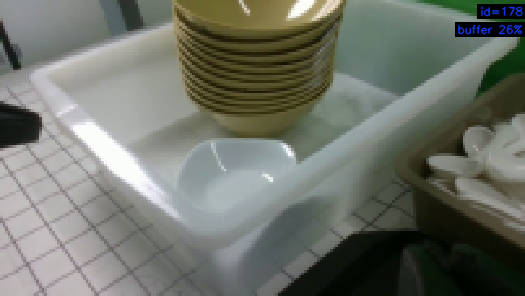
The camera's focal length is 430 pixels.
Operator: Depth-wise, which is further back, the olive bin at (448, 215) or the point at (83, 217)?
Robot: The point at (83, 217) lies farther out.
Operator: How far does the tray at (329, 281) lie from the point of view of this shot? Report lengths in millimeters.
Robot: 410 mm from the camera.
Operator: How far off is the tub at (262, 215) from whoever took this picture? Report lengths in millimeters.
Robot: Looks like 337 mm.
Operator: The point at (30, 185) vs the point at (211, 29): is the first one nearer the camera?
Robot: No.
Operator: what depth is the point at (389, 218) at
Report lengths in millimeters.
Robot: Close to 505 mm.
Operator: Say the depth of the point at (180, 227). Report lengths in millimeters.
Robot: Close to 334 mm.
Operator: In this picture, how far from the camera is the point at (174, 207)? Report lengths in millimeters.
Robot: 350 mm or so.
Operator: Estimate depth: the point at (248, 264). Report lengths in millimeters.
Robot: The depth is 396 mm.
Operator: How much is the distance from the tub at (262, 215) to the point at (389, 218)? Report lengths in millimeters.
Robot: Best guess: 227 mm.
